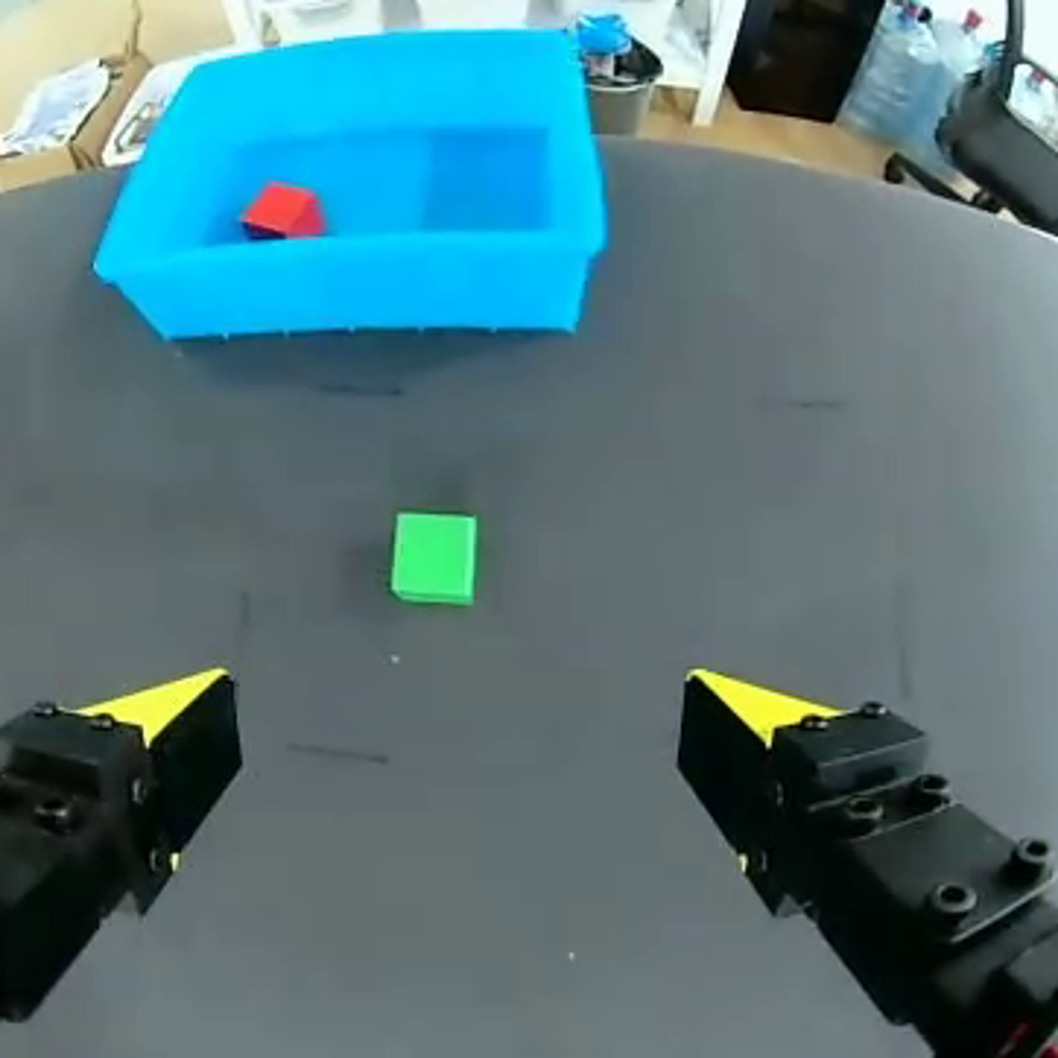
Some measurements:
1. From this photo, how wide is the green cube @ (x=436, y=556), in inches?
1.2in
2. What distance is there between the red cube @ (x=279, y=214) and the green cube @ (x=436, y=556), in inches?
7.4in
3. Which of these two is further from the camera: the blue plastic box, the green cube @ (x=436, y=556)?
the blue plastic box
